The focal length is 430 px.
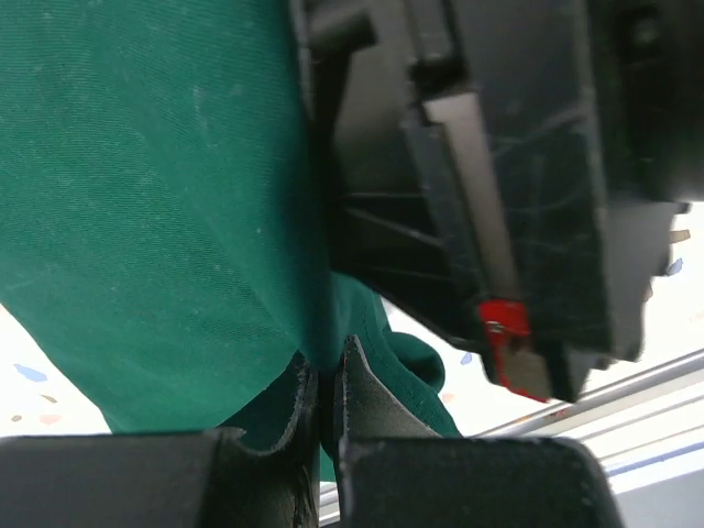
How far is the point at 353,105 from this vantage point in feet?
0.284

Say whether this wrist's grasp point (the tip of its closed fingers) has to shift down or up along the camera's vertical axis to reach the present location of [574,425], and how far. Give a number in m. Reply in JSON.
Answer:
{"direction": "down", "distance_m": 0.083}

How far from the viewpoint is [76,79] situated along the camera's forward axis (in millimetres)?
131

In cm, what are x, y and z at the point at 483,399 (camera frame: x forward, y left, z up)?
(27.6, -8.0, -8.5)

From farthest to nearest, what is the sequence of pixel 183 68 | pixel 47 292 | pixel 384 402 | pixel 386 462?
pixel 47 292 > pixel 183 68 > pixel 384 402 > pixel 386 462

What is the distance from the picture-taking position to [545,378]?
0.061 meters

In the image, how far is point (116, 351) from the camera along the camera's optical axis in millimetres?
195

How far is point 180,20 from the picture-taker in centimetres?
10.5

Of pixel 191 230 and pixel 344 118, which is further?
pixel 191 230

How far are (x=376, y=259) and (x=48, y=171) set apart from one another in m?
0.124

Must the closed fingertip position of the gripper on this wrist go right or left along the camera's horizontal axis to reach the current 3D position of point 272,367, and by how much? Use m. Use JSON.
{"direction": "left", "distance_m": 0.029}

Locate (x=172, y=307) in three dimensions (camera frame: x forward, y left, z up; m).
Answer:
(0.174, 0.076, -0.016)

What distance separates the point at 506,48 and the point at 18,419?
37.2 cm

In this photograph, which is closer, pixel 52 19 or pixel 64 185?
pixel 52 19

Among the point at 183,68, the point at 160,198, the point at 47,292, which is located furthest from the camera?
the point at 47,292

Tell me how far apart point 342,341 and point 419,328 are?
0.116 meters

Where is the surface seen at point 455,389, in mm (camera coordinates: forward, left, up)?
(271, -61, -78)

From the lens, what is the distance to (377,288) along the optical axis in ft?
0.357

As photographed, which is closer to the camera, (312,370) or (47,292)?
(312,370)

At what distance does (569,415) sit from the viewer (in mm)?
288

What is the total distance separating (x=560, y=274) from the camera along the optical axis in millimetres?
49

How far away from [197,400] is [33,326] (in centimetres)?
8.1

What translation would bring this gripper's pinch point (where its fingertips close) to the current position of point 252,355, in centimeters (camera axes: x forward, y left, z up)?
(3.5, 3.7, -1.3)

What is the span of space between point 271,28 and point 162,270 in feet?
0.329

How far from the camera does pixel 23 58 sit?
0.415 feet

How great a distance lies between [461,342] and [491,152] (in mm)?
46

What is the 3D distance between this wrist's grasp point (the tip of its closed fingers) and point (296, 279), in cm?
3.3
